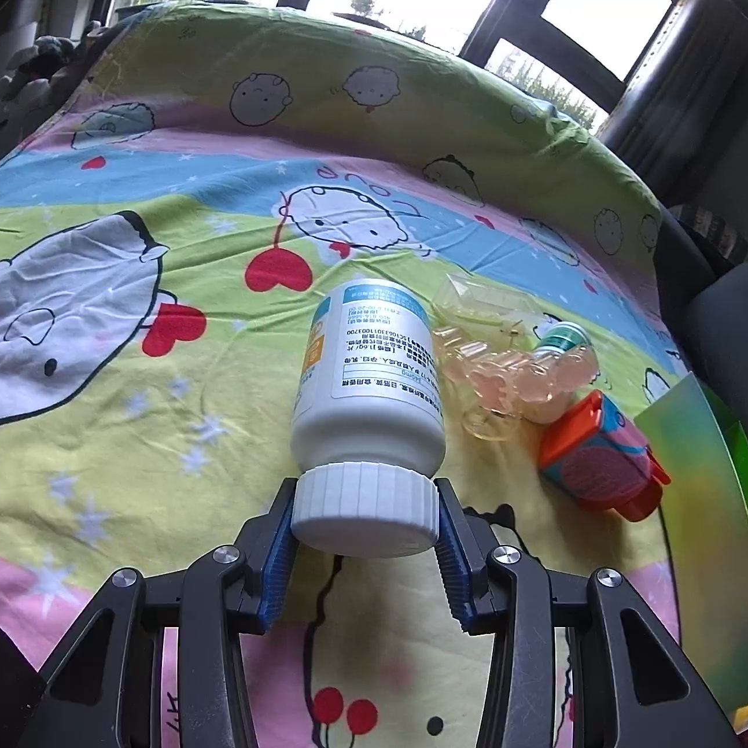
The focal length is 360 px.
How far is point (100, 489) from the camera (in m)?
0.10
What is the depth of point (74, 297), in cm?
13.9
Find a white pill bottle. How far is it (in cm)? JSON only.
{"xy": [369, 429], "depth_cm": 9.7}
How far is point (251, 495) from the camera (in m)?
0.13
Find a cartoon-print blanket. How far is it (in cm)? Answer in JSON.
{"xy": [111, 306], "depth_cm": 14.7}
